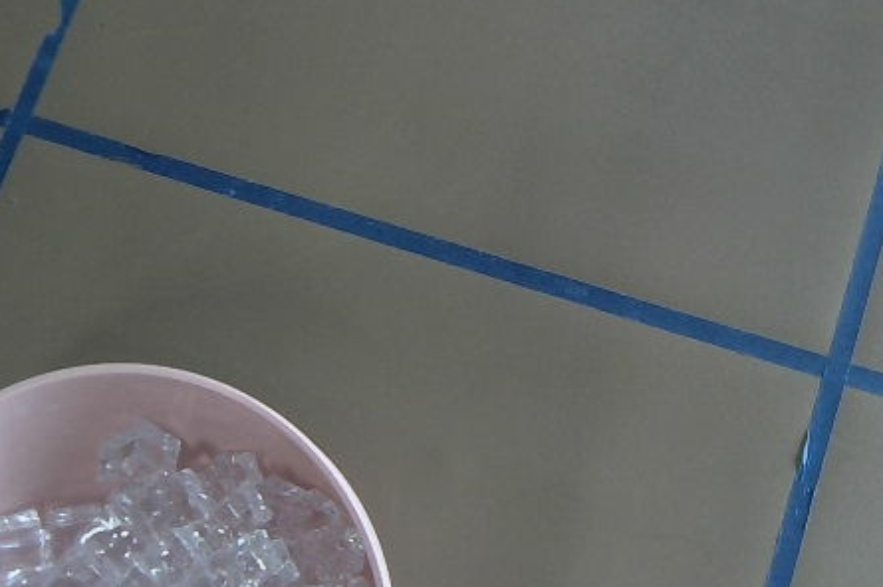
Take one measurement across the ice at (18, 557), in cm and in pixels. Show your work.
Physical size ≈ 2.8 cm
Edge pixels: (7, 513), (25, 582)
Size in the image = √((25 - 7)² + (582 - 513)²) = 71 px
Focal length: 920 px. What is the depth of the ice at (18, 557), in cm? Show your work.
Distance = focal length · physical size / size in the image = 920 · 2.8 / 71 = 36.3 cm
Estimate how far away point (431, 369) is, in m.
0.415
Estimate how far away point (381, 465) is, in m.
0.408
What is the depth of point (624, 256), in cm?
42.0
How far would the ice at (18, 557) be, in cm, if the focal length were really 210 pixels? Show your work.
Distance = focal length · physical size / size in the image = 210 · 2.8 / 71 = 8.3 cm
